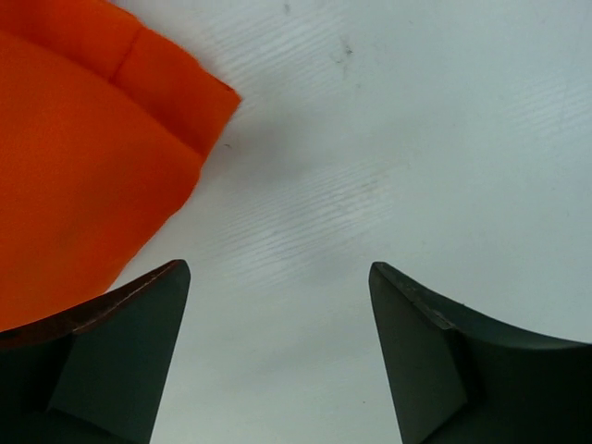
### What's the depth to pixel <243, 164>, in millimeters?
240 mm

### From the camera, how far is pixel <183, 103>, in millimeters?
208 mm

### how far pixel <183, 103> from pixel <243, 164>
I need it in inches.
2.1 in

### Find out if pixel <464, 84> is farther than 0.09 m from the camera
yes

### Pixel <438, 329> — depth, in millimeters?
83 mm

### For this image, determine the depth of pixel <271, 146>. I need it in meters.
0.237 m

